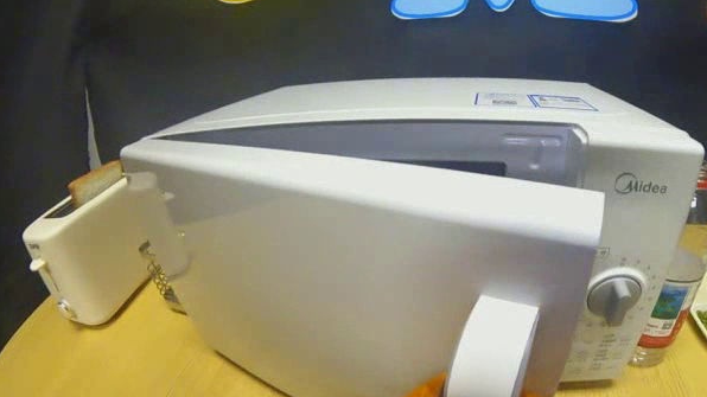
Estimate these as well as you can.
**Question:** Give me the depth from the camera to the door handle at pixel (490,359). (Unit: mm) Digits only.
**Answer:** 96

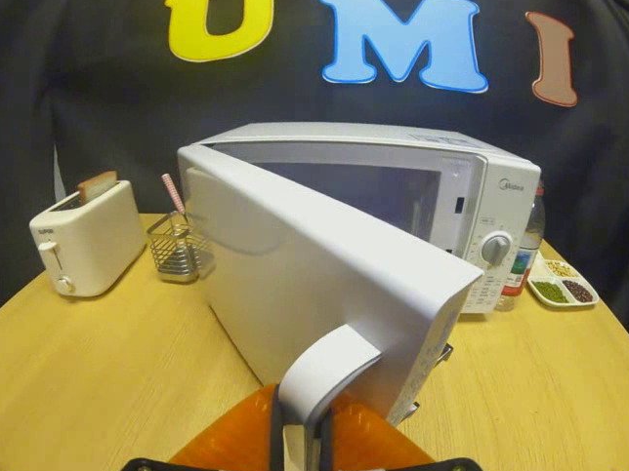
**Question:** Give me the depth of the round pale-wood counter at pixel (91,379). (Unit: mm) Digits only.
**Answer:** 274

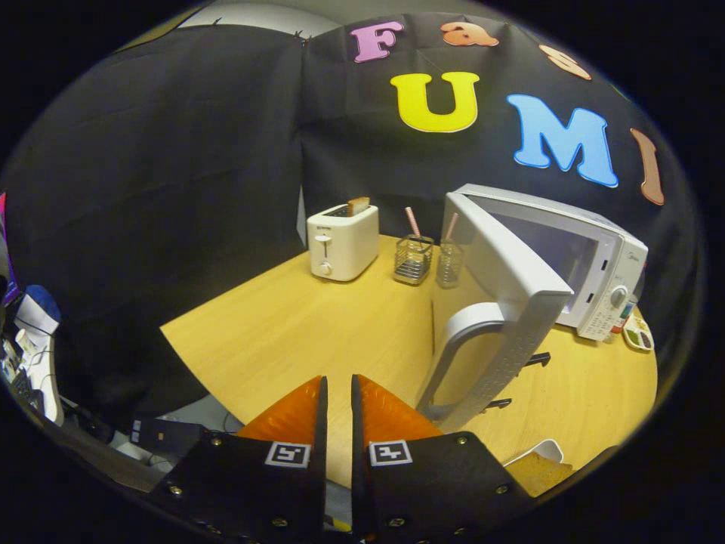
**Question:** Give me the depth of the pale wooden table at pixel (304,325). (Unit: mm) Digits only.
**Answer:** 420

